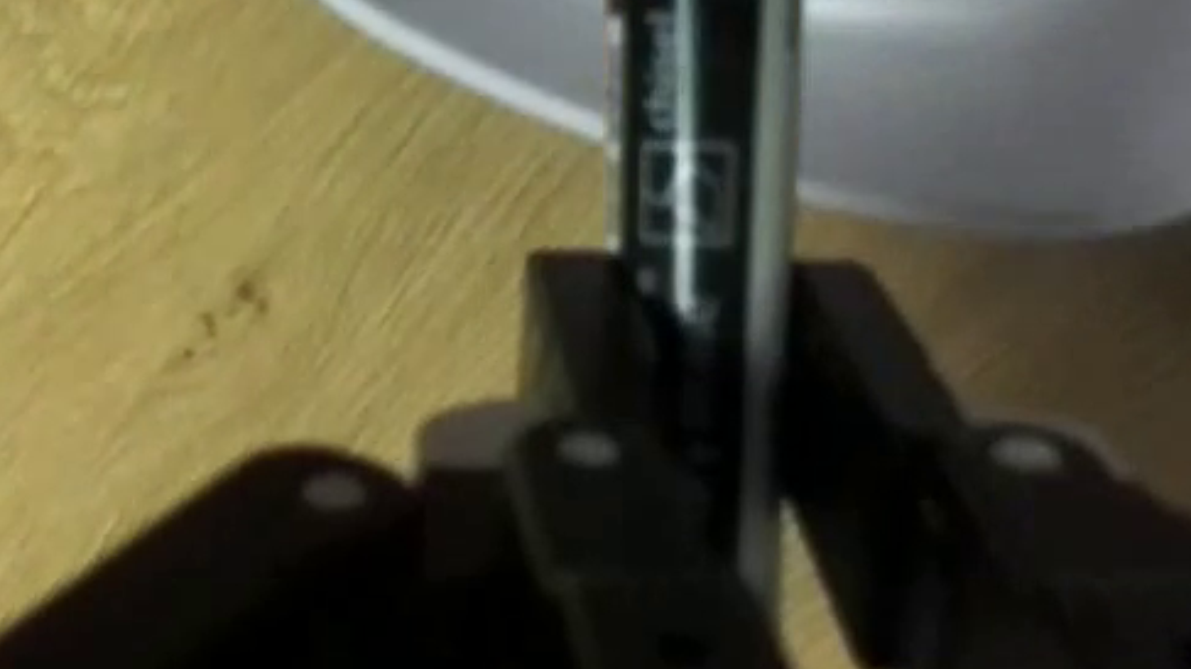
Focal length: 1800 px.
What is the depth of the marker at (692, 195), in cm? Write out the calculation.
Physical span ≈ 1.6 cm
Edge pixels: (611, 195), (792, 197)
Apparent span = √((792 - 611)² + (197 - 195)²) = 181 px
Depth = focal length × physical span / apparent span = 1800 × 1.6 / 181 = 15.9 cm
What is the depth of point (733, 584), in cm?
10.4
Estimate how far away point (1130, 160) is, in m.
0.258
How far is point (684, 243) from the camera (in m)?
0.158
